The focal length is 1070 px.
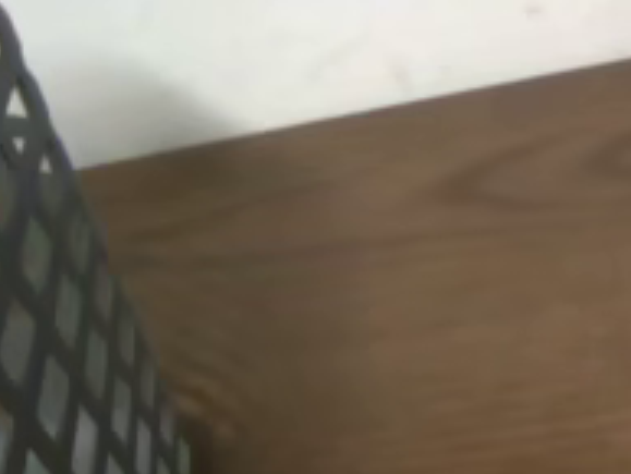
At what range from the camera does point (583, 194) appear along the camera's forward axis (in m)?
0.57

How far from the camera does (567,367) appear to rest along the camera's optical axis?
0.48 m

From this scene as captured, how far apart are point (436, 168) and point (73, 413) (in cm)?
33.5

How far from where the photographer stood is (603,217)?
1.796 feet

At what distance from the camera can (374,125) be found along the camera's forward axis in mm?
678

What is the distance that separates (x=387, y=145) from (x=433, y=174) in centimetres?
4.5

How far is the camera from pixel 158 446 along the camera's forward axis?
412mm

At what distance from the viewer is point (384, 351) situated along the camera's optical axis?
52.6 cm

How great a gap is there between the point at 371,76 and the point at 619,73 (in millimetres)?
154

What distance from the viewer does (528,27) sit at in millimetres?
649

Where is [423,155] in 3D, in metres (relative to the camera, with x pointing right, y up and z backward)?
(0.065, 0.049, -0.639)

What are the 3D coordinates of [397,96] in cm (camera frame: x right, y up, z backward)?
(5.4, 8.9, -68.7)

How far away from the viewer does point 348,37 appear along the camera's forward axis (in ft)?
2.18

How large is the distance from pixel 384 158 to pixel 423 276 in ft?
0.37

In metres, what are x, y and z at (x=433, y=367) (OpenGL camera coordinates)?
(0.056, -0.062, -0.508)

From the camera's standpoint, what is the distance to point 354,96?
0.69 meters
